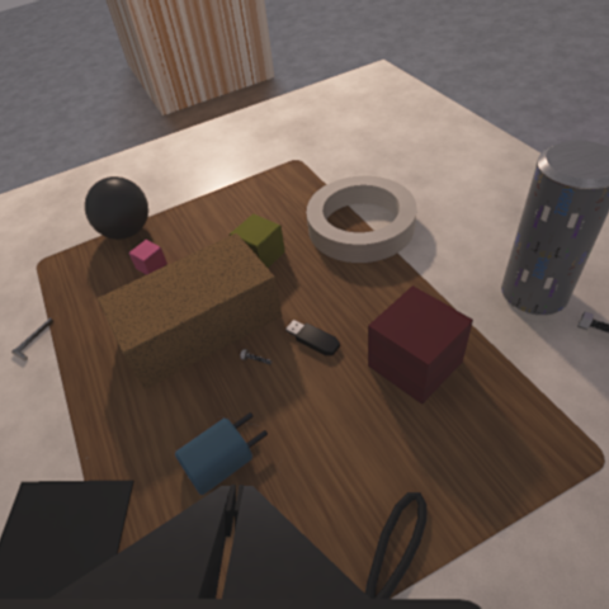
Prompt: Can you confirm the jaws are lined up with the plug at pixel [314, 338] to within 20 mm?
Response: No

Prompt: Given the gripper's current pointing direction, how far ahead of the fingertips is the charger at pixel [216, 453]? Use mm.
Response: 207 mm

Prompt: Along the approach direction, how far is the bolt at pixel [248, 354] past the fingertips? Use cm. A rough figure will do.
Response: 28 cm

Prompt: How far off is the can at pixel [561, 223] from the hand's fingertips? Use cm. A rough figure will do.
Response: 31 cm

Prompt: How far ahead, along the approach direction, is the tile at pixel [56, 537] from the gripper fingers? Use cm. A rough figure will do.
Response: 21 cm

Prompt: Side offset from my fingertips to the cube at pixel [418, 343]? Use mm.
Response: 112 mm to the right

